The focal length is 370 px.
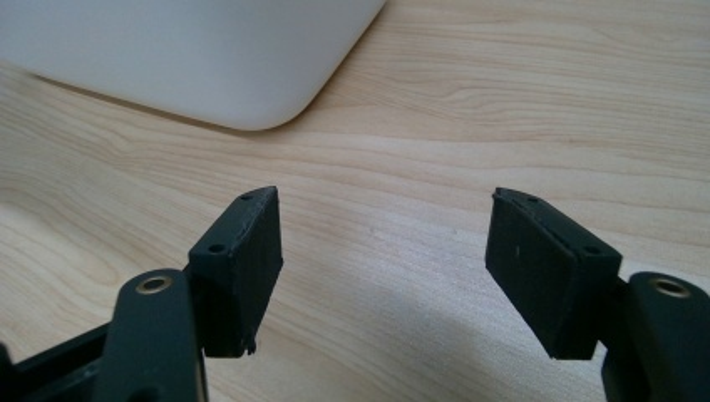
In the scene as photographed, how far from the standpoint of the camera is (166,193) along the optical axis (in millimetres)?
178

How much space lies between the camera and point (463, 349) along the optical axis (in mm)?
122

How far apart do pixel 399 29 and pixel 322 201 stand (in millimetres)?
138

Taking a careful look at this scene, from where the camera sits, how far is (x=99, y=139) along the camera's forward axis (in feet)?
0.68

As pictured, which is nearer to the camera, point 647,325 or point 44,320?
point 647,325

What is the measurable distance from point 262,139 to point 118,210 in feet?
0.25

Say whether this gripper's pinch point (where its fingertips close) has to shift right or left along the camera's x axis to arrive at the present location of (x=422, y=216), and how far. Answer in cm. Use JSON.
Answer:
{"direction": "right", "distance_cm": 2.0}

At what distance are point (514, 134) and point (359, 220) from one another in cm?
8.5

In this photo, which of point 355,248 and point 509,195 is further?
point 355,248

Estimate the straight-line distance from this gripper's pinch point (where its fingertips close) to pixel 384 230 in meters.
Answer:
0.04

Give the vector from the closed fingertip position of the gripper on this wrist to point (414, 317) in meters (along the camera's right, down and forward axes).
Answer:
(0.013, 0.035, 0.018)

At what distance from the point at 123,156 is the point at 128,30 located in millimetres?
72

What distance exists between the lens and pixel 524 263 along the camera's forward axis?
3.29 inches

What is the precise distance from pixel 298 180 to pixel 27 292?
0.413 feet

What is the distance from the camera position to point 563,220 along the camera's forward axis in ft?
0.26

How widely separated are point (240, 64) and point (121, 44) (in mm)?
63

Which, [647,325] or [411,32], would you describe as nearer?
[647,325]

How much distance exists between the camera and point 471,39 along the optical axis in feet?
0.71

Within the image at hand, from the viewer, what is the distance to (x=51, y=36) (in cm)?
18.4

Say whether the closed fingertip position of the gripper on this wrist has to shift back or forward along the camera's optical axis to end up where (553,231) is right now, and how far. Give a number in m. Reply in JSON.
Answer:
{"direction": "back", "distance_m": 0.037}

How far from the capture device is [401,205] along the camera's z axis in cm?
15.7

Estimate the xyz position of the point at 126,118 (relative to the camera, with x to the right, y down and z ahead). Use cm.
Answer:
(-13.6, -5.0, 21.6)

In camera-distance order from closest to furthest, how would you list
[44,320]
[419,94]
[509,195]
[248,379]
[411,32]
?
[509,195] → [248,379] → [44,320] → [419,94] → [411,32]

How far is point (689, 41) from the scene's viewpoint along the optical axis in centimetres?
19.4

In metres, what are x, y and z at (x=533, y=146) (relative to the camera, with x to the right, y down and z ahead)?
(0.082, -0.025, 0.167)

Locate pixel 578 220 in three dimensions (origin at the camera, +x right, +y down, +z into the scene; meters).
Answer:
(0.089, 0.008, 0.143)

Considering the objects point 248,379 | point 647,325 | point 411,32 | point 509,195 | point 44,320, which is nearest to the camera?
point 647,325
